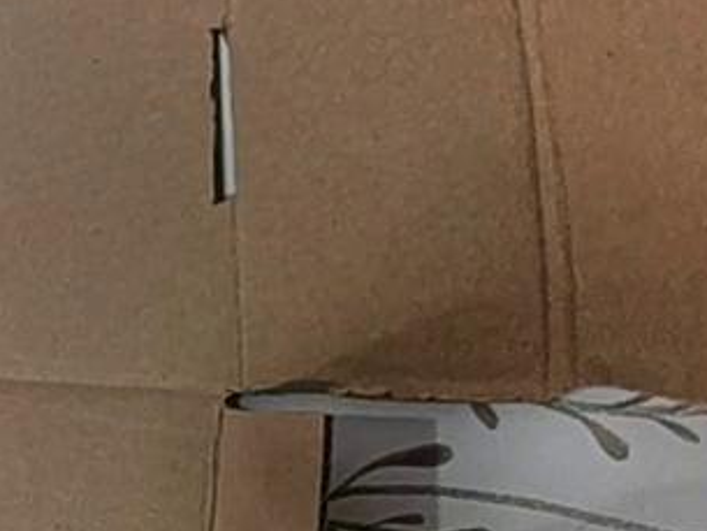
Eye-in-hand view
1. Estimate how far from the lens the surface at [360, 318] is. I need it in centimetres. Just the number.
11.3
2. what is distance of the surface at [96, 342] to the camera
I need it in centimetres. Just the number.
14.6
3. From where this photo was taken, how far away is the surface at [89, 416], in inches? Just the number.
5.8
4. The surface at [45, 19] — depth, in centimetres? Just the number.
15.9
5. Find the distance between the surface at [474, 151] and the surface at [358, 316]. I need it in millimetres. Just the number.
28
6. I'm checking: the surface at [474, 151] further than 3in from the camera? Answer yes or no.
Yes
